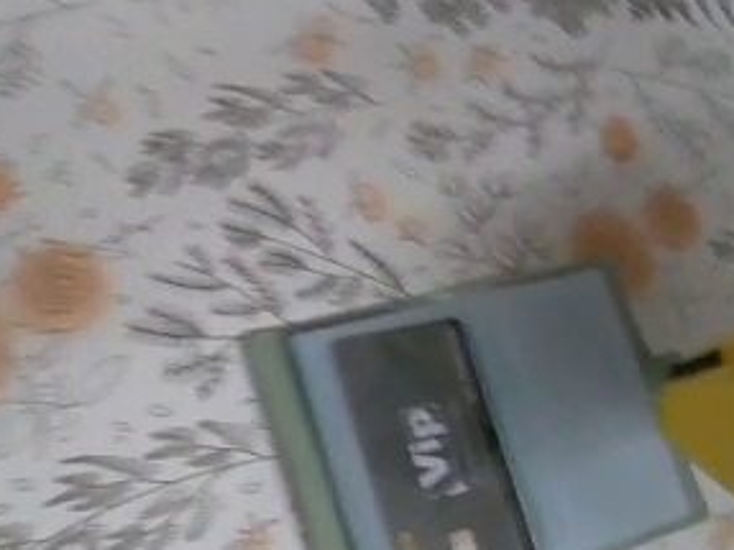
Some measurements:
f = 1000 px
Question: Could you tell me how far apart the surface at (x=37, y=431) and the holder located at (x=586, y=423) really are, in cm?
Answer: 19.4 cm

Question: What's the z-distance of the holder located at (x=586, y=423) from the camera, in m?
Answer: 0.366 m

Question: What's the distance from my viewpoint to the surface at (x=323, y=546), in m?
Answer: 0.302 m

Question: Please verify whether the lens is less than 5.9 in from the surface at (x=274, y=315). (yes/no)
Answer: No

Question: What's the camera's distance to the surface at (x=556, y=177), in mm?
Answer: 413 mm

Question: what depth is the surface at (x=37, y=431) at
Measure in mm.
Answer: 275 mm

